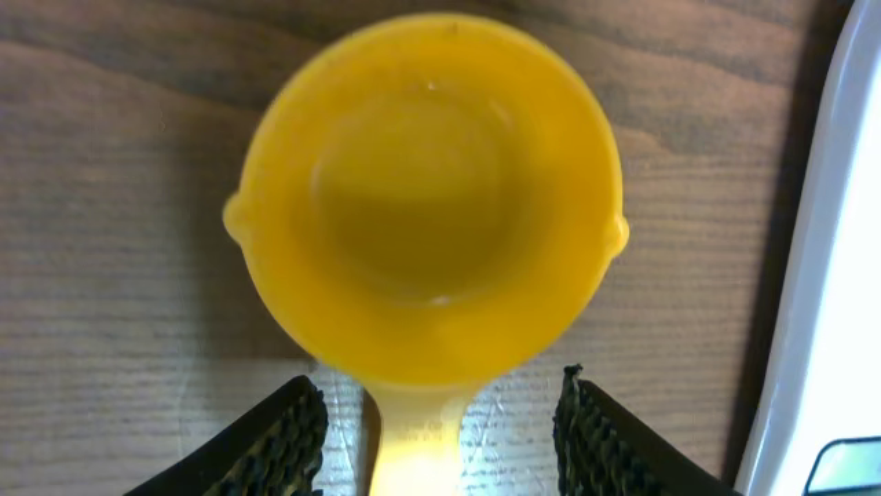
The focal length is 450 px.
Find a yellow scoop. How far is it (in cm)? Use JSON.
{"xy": [427, 225], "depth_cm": 10.1}
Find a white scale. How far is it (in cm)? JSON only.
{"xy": [812, 455], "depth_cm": 11.5}
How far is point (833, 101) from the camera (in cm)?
10.8
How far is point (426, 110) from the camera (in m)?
0.094
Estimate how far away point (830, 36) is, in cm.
11.9
